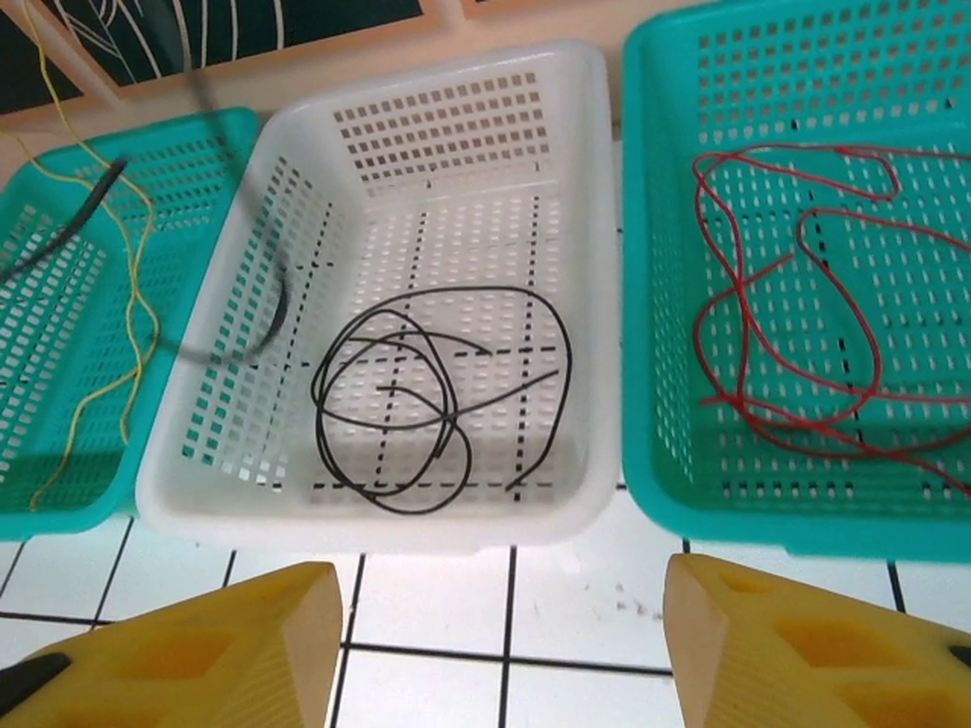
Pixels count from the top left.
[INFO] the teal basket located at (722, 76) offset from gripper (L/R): right 6.4 inches
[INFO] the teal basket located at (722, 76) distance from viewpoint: 16.4 inches
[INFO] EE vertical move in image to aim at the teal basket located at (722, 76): up
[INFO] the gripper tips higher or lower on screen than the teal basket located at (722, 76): lower
